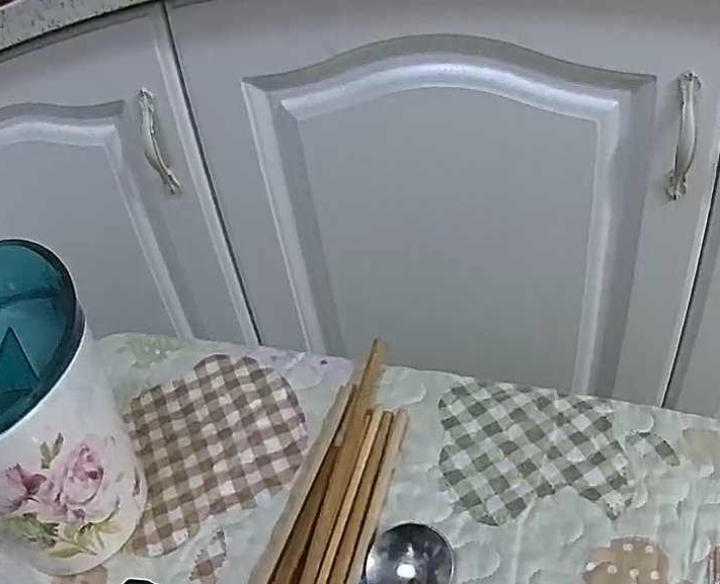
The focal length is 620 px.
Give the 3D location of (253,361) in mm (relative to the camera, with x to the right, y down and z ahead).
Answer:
(-68, 44, 395)

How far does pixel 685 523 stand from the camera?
0.254 m

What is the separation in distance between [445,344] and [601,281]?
173 millimetres

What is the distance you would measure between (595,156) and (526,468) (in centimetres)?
27.6

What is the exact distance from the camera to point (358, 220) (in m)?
0.559

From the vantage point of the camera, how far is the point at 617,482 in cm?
28.0

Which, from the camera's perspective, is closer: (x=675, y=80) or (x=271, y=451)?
(x=271, y=451)

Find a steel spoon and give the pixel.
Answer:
[408,568]

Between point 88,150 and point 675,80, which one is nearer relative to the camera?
point 675,80

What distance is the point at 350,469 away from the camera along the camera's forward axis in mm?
309

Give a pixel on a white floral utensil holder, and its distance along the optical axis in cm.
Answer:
(54, 492), 25.0 cm

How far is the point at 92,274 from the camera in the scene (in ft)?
2.278

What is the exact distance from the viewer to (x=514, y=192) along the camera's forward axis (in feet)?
1.639

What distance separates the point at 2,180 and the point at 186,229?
25.3 centimetres

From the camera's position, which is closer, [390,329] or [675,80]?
[675,80]

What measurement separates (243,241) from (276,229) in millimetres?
41

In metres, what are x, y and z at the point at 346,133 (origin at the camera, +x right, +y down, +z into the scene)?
(-0.013, -0.133, 0.509)

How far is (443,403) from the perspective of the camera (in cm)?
34.2

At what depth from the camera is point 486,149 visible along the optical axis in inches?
19.00
